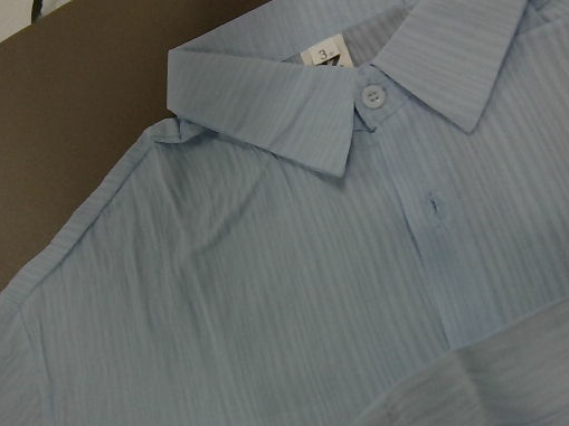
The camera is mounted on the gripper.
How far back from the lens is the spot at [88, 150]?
34 centimeters.
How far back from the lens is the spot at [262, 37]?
31 centimeters.
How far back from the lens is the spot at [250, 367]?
27 centimeters.
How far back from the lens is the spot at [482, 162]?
26 centimeters.
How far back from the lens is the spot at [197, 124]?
31 centimeters.
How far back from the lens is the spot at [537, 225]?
24 centimeters.
